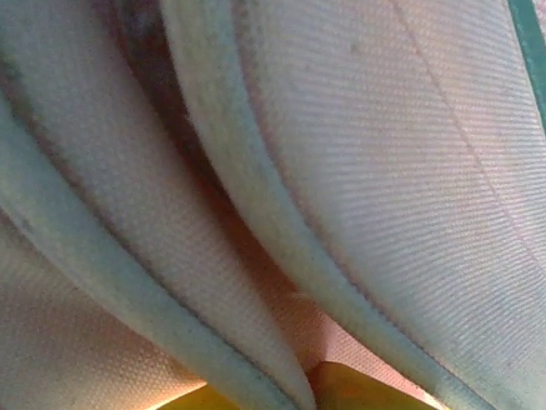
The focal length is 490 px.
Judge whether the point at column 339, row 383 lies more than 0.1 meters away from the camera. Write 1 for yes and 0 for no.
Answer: 0
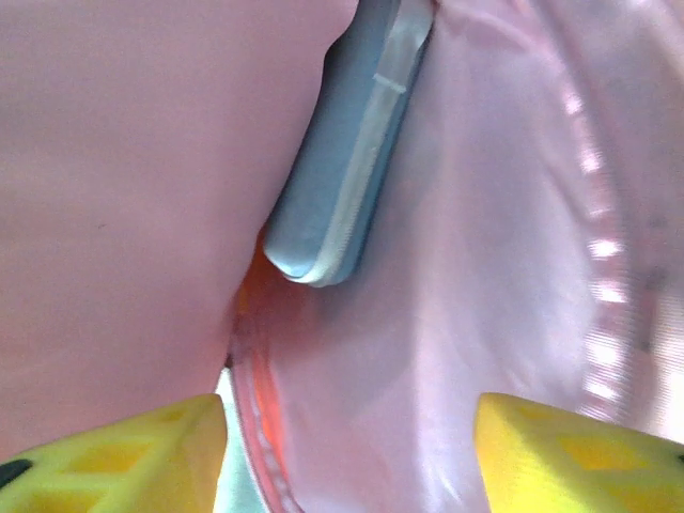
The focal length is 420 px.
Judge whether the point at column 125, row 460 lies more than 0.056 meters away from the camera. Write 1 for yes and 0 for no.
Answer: 1
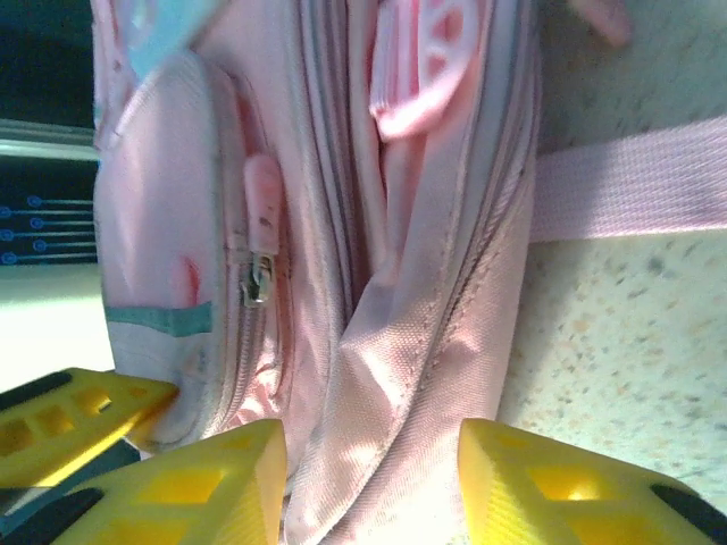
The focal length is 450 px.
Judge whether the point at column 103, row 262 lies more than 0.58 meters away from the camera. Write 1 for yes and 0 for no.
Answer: 0
